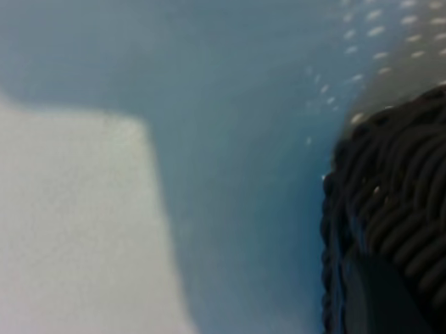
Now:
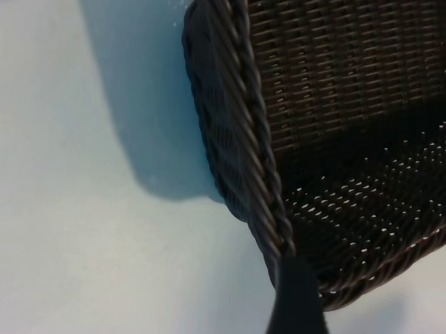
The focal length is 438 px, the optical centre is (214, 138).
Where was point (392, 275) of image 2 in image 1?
out of view
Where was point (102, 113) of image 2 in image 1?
[154, 263]
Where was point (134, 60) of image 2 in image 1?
[222, 191]
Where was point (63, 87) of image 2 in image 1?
[95, 236]
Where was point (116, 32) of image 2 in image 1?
[202, 153]
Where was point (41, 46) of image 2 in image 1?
[62, 181]
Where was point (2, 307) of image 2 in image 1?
out of view
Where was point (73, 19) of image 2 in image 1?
[127, 137]
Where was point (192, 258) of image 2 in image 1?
out of view
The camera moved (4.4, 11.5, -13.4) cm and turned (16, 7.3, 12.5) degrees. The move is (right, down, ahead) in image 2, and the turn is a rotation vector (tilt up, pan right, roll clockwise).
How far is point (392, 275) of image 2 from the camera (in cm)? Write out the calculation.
Same point in image 1: out of view, so can't triangulate
Estimated depth ≈ 27.1 cm
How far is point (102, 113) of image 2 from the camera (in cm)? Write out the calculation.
Same point in image 1: (154, 263)
Lens distortion: small
Corrected for the turn = (154, 263) rotated by (-16, -7.3, -12.5) degrees = (132, 434)
Parallax in y = 434 − 113 = 321 px
Pixels from centre = 434 − 138 = 296 px
Depth = (focal length × move down − pixels from centre × move ahead) / parallax = (438 × 11.5 − 296 × (-13.4)) / 321 = (5037 − (-3966.4)) / 321 = 9003.4 / 321 = 28.0 cm
